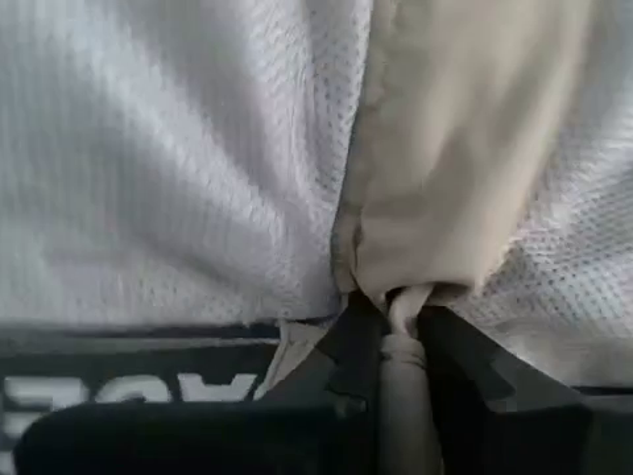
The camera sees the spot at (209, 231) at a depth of 8.1 centimetres.
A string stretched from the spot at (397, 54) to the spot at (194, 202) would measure 4.8 centimetres.
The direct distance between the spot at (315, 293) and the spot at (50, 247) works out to 4.9 centimetres.
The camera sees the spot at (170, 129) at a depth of 7.7 centimetres.
